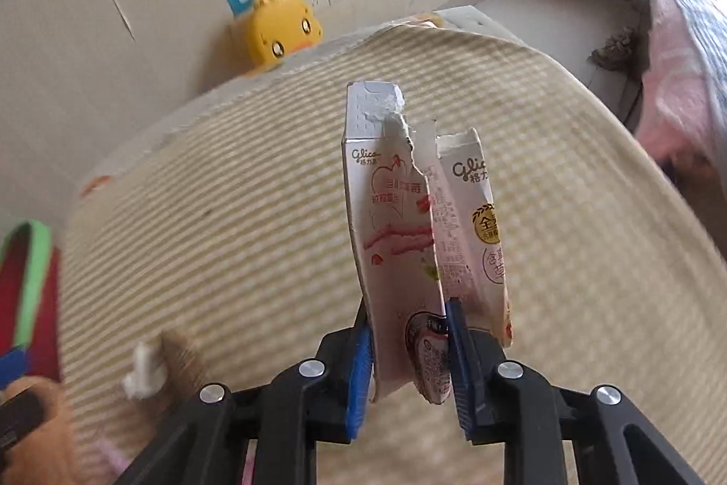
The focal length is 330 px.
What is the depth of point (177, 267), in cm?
17.8
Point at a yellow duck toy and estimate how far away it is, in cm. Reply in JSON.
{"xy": [282, 24], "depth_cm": 53.5}
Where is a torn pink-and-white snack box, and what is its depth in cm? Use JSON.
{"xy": [386, 191], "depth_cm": 9.5}
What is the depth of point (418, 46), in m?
0.265
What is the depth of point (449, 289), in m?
0.107
